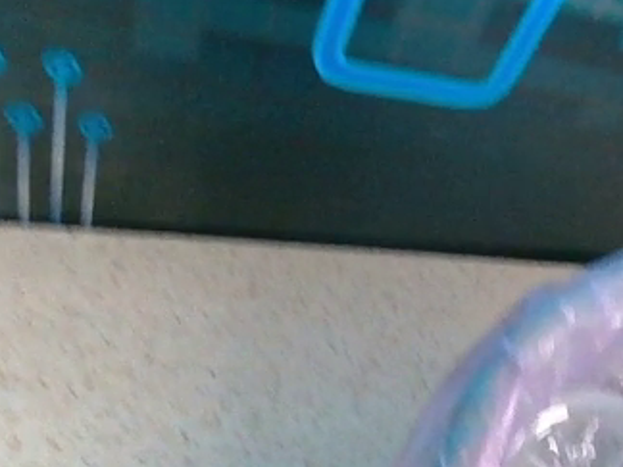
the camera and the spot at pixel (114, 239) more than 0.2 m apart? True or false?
True.
